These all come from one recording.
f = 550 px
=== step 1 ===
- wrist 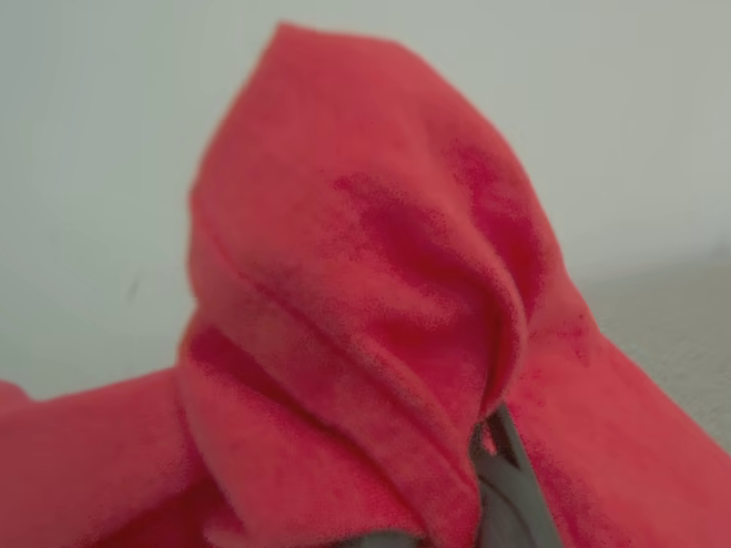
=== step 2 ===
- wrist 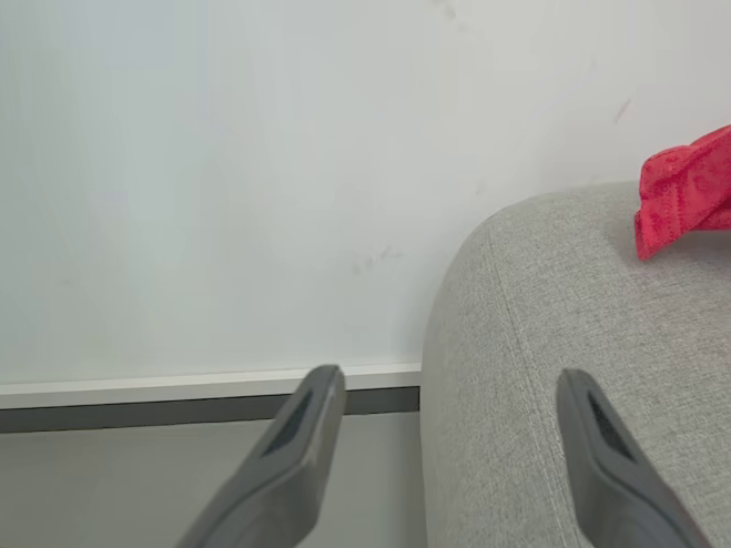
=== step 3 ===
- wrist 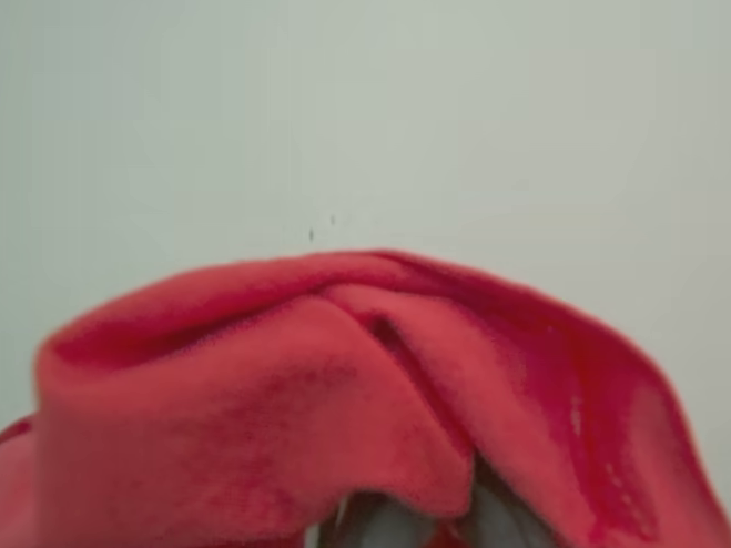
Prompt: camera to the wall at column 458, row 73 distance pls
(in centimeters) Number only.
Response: 46.8

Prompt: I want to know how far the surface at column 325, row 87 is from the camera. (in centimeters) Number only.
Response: 47.1

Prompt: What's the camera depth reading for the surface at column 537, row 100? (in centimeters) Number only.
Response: 47.0

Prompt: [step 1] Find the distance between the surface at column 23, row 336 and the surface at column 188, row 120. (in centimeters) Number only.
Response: 15.3

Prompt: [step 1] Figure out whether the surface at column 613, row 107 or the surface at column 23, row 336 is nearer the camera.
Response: surface at column 23, row 336

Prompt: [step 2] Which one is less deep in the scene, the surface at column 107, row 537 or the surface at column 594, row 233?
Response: surface at column 594, row 233

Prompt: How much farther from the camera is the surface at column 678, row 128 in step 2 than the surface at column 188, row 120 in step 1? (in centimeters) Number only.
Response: 14.7

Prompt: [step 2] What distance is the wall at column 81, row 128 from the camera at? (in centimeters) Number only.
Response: 49.2

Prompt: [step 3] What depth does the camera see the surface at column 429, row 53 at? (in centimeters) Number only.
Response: 46.6

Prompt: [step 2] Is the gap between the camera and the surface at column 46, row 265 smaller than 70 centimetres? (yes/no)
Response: yes

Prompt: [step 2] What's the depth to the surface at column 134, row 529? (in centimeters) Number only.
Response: 54.1

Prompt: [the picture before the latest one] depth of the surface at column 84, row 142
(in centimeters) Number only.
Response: 49.9

